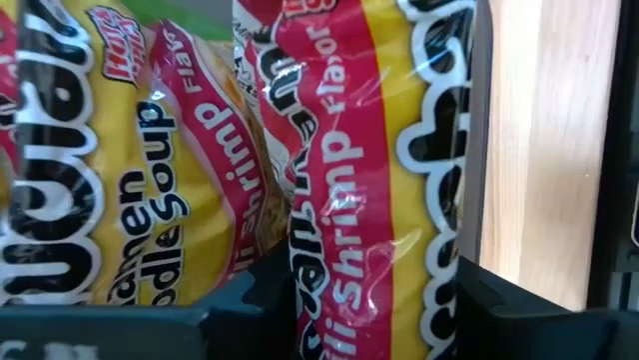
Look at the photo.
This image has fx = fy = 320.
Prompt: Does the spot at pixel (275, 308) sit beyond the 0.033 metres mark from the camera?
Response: Yes.

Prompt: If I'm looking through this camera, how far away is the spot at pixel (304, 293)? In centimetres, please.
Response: Close to 6.3 centimetres.

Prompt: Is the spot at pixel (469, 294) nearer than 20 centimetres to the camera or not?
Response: Yes.

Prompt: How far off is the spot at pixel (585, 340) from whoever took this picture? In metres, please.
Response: 0.038 metres, roughly.

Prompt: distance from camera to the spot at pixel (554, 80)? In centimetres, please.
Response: I'd say 17.1 centimetres.

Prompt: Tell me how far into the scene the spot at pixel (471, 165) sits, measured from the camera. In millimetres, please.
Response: Its depth is about 171 millimetres.

